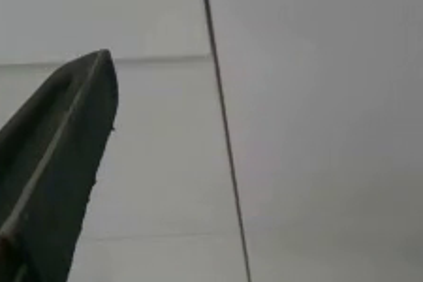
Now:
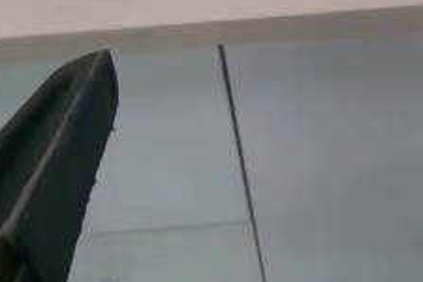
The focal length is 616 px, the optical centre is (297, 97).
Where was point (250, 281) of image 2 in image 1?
[213, 166]
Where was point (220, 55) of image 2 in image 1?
out of view
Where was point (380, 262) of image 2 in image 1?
[390, 144]
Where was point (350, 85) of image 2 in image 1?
out of view
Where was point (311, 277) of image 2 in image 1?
[295, 165]
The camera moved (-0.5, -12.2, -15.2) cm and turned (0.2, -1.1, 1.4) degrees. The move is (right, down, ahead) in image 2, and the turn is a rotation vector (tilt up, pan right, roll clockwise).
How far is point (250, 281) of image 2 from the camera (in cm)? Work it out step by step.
Match in image 1: (213, 166)
Lens distortion: small
Corrected for the turn = (213, 166) rotated by (-0.2, 1.1, -1.4) degrees = (227, 170)
Shift in y = 170 - 281 = -111 px
Pixels from centre = 170 - 97 = 73 px
Depth = (focal length * move down - pixels from centre * move ahead) / shift = (616 * (-12.2) - 73 * (-15.2)) / (-111) = (-7515.2 - (-1109.6)) / (-111) = -6405.6 / (-111) = 57.7 cm
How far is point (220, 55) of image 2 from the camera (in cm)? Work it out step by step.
Match in image 1: out of view, so can't triangulate
Depth by eye: about 32.4 cm
